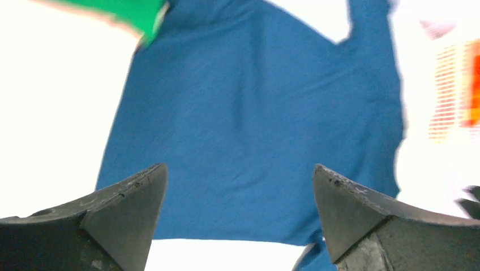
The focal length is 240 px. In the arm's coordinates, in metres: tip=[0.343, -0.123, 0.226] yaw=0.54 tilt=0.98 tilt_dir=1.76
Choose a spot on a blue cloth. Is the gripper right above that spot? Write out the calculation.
Blue cloth: pixel (255, 101)
Where the gripper would land: (169, 154)
Gap right in the picture ~ 0.134 m
Gap up in the picture ~ 0.084 m
Picture right, in the arm's axes = (cos(yaw), sin(yaw)) = (cos(0.54), sin(0.54)) = (0.858, 0.514)
Picture up, in the arm's axes = (-sin(yaw), cos(yaw)) = (-0.514, 0.858)
Move = gap right * picture right + gap up * picture up = 0.134 * (0.858, 0.514) + 0.084 * (-0.514, 0.858) = (0.072, 0.141) m
New position = tip + move = (0.343, -0.123) + (0.072, 0.141) = (0.415, 0.018) m
Length of the move = sqrt(0.072**2 + 0.141**2) = 0.158 m
Lined up (within 0.02 m)? 0.158 >= 0.02, so no
